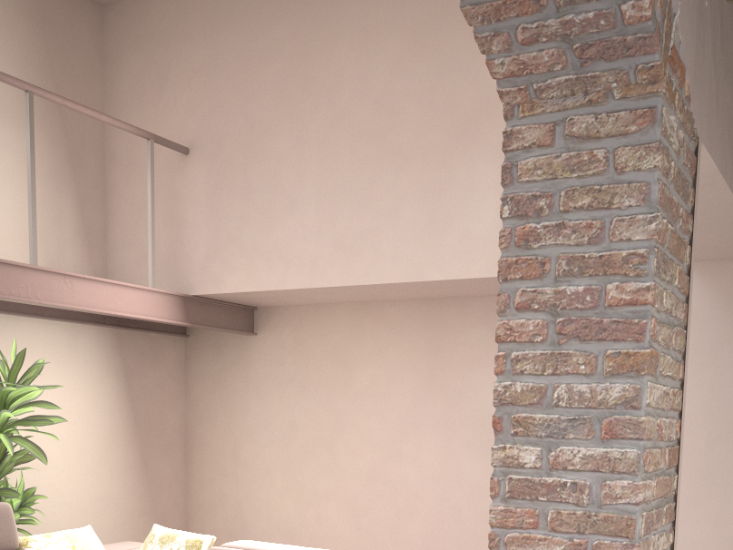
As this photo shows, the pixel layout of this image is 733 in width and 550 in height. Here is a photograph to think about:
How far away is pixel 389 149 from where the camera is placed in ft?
17.1

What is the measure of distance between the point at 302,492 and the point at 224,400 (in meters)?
1.02

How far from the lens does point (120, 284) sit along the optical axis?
5.38 metres

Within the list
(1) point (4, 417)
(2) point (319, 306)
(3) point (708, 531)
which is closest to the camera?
(3) point (708, 531)

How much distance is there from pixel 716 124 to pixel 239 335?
4.51m

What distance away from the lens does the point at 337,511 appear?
5.82 metres

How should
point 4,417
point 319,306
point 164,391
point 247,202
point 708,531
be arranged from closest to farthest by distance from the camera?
point 708,531 < point 4,417 < point 247,202 < point 319,306 < point 164,391

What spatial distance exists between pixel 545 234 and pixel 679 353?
1.74ft

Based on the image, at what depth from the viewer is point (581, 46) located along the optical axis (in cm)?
202

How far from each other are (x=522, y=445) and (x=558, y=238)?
1.69 ft

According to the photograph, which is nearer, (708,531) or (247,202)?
(708,531)

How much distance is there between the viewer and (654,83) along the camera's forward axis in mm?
2030

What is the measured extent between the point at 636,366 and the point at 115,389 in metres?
4.94

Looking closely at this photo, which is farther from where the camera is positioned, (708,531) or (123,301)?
(123,301)

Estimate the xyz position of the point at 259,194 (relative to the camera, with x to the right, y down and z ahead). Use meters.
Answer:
(-0.68, -0.48, 5.69)

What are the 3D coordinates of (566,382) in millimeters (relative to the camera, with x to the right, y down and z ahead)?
(493, 255, 2017)

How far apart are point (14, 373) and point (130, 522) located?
187cm

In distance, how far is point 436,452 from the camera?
5.47m

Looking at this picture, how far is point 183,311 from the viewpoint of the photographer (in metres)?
5.85

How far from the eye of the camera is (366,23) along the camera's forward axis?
5.41 m

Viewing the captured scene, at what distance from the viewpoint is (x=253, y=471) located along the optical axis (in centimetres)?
628

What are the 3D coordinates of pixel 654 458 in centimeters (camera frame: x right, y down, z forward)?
(72, 44, 197)

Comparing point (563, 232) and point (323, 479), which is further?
point (323, 479)
